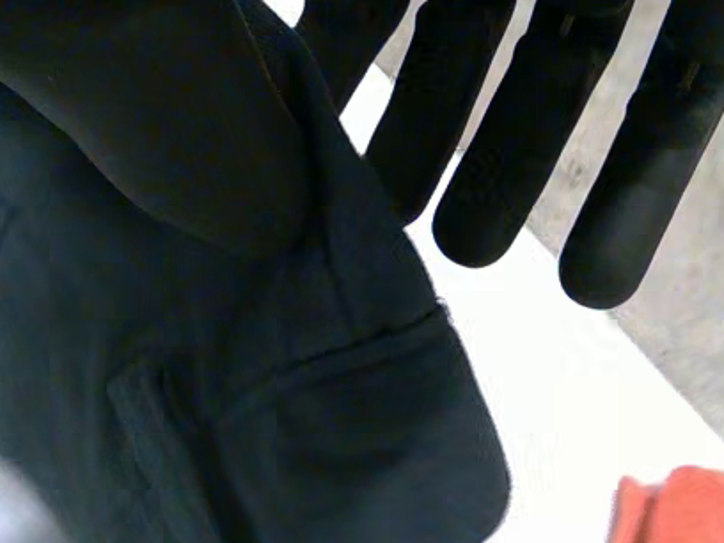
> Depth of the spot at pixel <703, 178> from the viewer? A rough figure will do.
24 inches
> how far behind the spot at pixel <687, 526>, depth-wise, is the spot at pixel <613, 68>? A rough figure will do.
10 inches
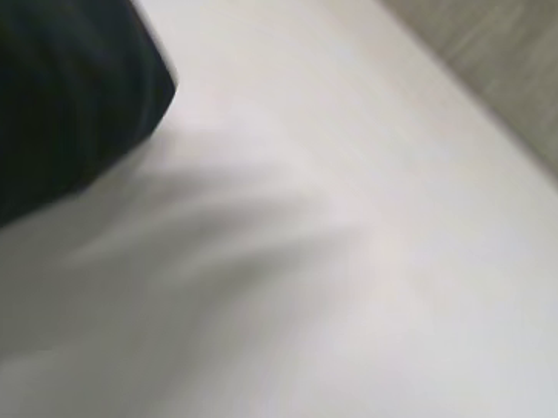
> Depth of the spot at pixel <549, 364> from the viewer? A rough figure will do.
14 inches
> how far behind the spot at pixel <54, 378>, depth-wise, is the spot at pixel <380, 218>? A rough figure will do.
7 inches
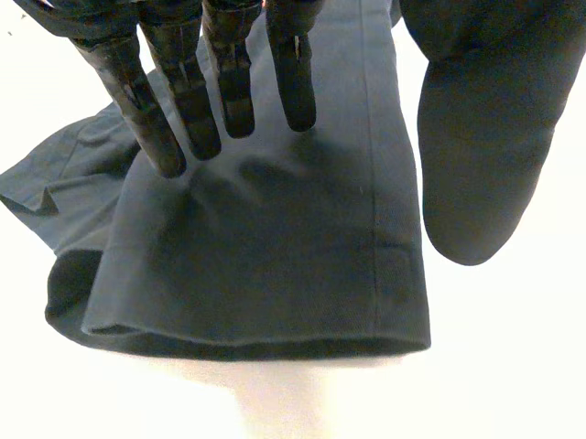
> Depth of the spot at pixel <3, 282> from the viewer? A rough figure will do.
12 inches
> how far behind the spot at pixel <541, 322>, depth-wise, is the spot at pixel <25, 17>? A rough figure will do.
15 inches
